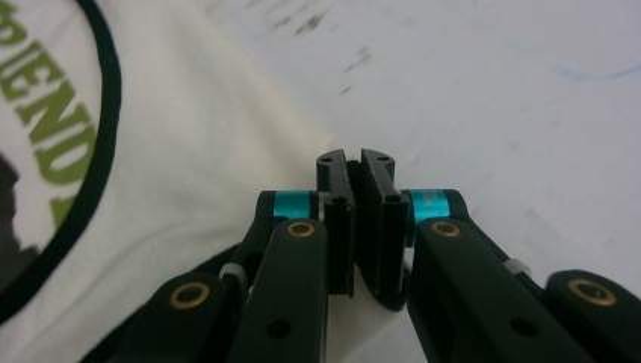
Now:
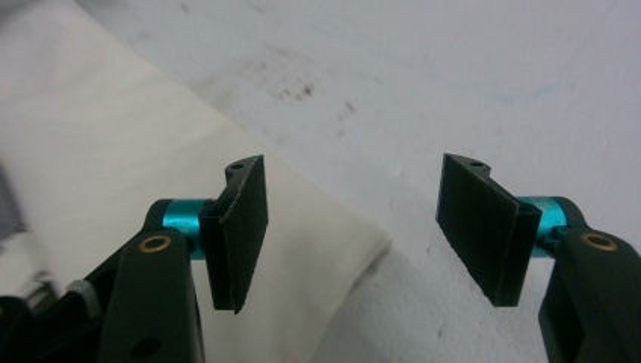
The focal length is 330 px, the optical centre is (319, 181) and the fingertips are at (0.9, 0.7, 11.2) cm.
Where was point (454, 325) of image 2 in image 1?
out of view
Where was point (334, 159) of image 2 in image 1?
[331, 124]
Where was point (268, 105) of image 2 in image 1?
[258, 34]
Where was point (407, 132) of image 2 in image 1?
[432, 102]
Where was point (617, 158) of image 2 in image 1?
out of view
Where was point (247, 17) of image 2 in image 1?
out of view
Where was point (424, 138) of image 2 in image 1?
[452, 114]
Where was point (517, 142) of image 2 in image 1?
[575, 141]
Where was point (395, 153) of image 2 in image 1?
[411, 129]
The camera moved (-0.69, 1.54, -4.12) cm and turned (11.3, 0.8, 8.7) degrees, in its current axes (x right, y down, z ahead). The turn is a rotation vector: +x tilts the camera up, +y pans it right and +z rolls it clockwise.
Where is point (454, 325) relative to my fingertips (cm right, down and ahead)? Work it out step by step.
In image 1: out of view, so can't triangulate
Depth by eye ~ 12.5 cm
Right of the camera = (x - centre x) * depth / focal length = (454 - 319) * 12.5 / 330 = 5.1 cm
Down from the camera = (y - centre y) * depth / focal length = (325 - 181) * 12.5 / 330 = 5.5 cm
From the fingertips = (right, down, depth) - fingertips = (5.1, 5.5, 12.5) - (0.9, 0.7, 11.2) = (4.2, 4.8, 1.3) cm
Between the fingers? no
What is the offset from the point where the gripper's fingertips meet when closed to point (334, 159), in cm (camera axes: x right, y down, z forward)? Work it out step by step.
In image 1: (331, 124)
Lens distortion: small
Corrected for the turn = (331, 124) rotated by (-11.3, -0.8, -8.7) degrees = (323, 189)
Disparity in y = 189 - 159 = 30 px
Pixels from centre = 189 - 181 = 8 px
Depth = (focal length * move down - pixels from centre * move ahead) / disparity = (330 * 1.54 - 8 * (-4.12)) / 30 = (508.2 - (-32.96)) / 30 = 541.16 / 30 = 18.0 cm
Right of the camera = (x - centre x) * depth / focal length = (334 - 319) * 18.0 / 330 = 0.8 cm
Down from the camera = (y - centre y) * depth / focal length = (159 - 181) * 18.0 / 330 = -1.2 cm
From the fingertips = (right, down, depth) - fingertips = (0.8, -1.2, 18.0) - (0.9, 0.7, 11.2) = (-0.1, -1.9, 6.8) cm
Between the fingers? no
